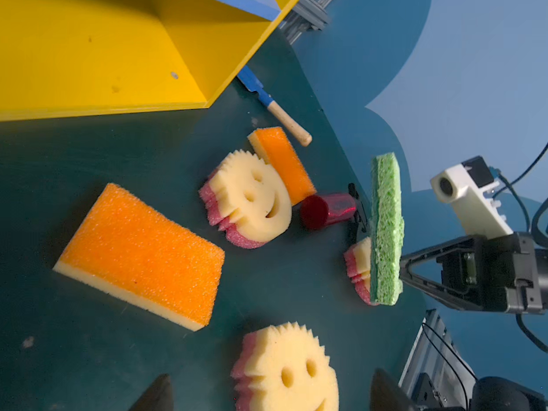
**Is there more horizontal room between the orange sponge at <130, 252> and the left edge of the photo than between it and the right edge?**
No

**Which way, left or right in the camera's view, would the wooden handle at <279, 113> move if kicked on the side turned away from the green sponge at <388, 223>?**
Right

**If the two objects switched spots, which would shift left in the camera's view, the wooden handle at <279, 113> or the green sponge at <388, 223>?**
The green sponge

**If a grayscale depth render shows close things white and distant things black, which would be blacker, the green sponge at <388, 223> or the wooden handle at <279, 113>?**
The wooden handle

**Assuming they are the same real size, which would fill more of this camera's frame, the orange sponge at <130, 252> or the wooden handle at <279, 113>?**
The orange sponge

